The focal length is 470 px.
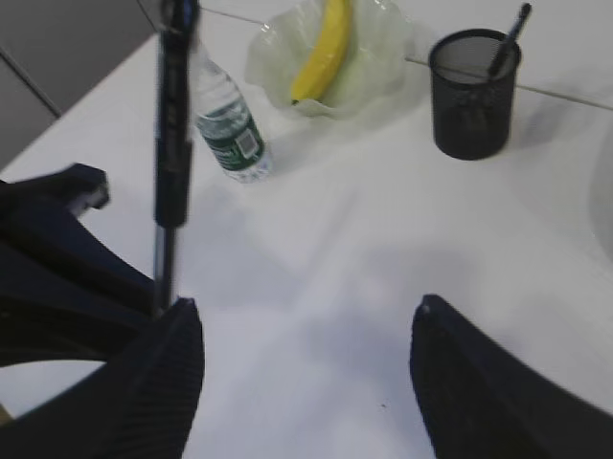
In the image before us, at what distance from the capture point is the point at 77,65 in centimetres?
126.1

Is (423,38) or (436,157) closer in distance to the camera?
(436,157)

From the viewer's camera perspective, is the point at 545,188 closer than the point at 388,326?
No

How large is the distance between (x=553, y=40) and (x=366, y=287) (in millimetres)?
395

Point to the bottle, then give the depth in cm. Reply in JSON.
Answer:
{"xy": [231, 134], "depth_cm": 50.5}

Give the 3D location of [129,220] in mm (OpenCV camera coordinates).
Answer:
(-222, 12, 588)

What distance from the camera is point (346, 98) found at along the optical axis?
61.6 centimetres

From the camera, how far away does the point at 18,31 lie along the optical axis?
1.111m

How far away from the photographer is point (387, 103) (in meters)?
0.589

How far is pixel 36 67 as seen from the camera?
1.169 meters

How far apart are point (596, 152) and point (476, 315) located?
216 mm

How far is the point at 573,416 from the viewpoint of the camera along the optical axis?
0.068 metres

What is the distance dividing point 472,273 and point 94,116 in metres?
0.604

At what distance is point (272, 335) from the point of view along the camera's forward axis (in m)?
0.449

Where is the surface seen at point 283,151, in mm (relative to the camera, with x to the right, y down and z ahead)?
(-30, -74, 587)

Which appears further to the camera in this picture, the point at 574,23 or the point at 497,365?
the point at 574,23

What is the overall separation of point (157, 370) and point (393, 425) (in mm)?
337

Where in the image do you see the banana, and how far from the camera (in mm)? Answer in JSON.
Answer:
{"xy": [326, 49], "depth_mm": 623}

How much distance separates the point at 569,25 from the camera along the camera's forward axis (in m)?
0.588

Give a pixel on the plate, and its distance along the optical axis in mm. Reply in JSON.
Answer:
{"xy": [383, 67], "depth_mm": 619}
